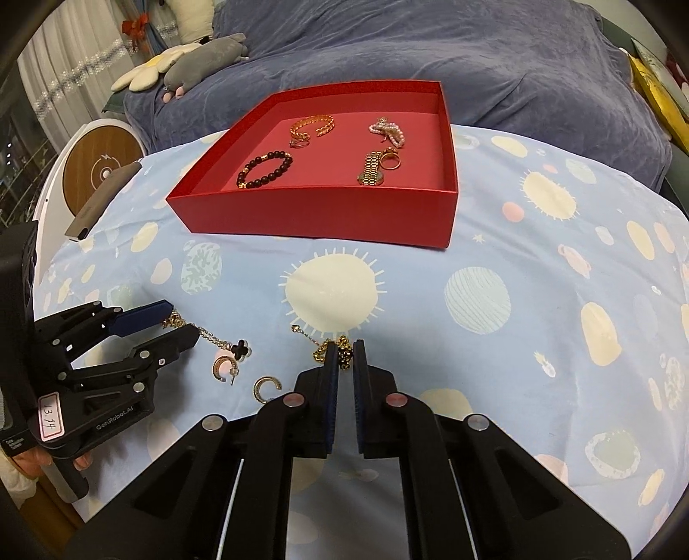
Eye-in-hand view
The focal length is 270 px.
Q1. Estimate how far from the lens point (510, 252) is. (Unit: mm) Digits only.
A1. 167

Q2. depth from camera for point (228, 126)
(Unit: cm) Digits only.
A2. 76.8

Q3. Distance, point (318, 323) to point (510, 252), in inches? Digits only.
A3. 5.7

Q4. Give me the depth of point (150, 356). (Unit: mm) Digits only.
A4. 125

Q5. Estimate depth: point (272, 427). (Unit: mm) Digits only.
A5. 66

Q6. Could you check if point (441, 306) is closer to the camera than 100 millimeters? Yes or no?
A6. no

